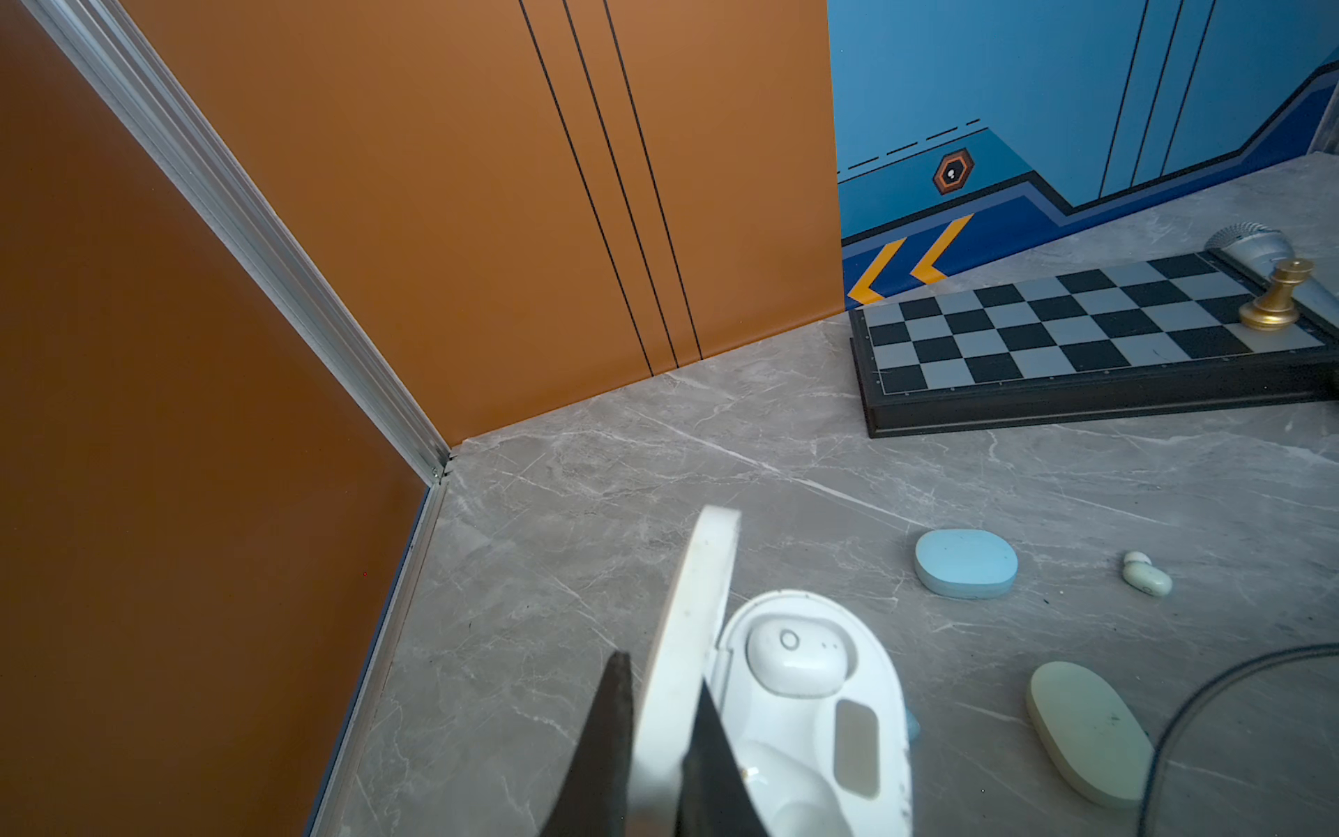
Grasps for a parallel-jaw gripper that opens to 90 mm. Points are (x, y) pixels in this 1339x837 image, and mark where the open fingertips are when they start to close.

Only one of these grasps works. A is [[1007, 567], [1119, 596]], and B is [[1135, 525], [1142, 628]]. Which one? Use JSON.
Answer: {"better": "B", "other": "misses"}

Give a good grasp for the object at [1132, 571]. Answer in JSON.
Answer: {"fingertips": [[1086, 529], [1203, 635]]}

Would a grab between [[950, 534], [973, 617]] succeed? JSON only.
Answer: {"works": true}

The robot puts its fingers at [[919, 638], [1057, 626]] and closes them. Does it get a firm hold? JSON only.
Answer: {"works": false, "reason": "misses"}

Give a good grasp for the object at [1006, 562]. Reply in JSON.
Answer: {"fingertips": [[895, 559], [1038, 597]]}

